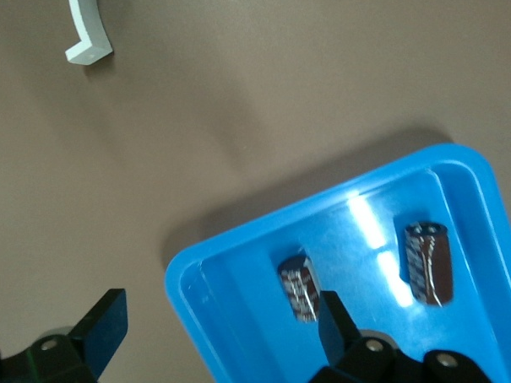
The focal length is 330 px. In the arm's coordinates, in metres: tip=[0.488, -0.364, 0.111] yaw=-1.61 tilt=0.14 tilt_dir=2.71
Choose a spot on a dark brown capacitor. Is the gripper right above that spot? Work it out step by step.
Dark brown capacitor: pixel (427, 241)
Going straight down, the gripper lands at: (235, 240)
Offset right in the picture ≈ 0.146 m
Offset up in the picture ≈ -0.003 m
Picture right, in the arm's axes = (cos(yaw), sin(yaw)) = (cos(-1.61), sin(-1.61)) = (-0.039, -0.999)
Picture up, in the arm's axes = (-sin(yaw), cos(yaw)) = (0.999, -0.039)
Move = offset right × picture right + offset up × picture up = 0.146 × (-0.039, -0.999) + (-0.003) × (0.999, -0.039) = (-0.009, -0.146) m
Goal = tip + move = (0.488, -0.364) + (-0.009, -0.146) = (0.479, -0.510) m
Distance to move = √((-0.009)² + (-0.146)²) = 0.146 m
Lined up (within 0.02 m)? 0.146 ≥ 0.02, so no
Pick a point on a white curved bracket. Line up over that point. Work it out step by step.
White curved bracket: pixel (93, 47)
Going straight down, the gripper lands at: (235, 240)
Offset right in the picture ≈ -0.100 m
Offset up in the picture ≈ 0.144 m
Picture right, in the arm's axes = (cos(yaw), sin(yaw)) = (cos(-1.61), sin(-1.61)) = (-0.039, -0.999)
Picture up, in the arm's axes = (-sin(yaw), cos(yaw)) = (0.999, -0.039)
Move = offset right × picture right + offset up × picture up = -0.100 × (-0.039, -0.999) + 0.144 × (0.999, -0.039) = (0.148, 0.094) m
Goal = tip + move = (0.488, -0.364) + (0.148, 0.094) = (0.636, -0.270) m
Distance to move = √(0.148² + 0.094²) = 0.175 m
Lined up already (within 0.02 m)? 0.175 ≥ 0.02, so no
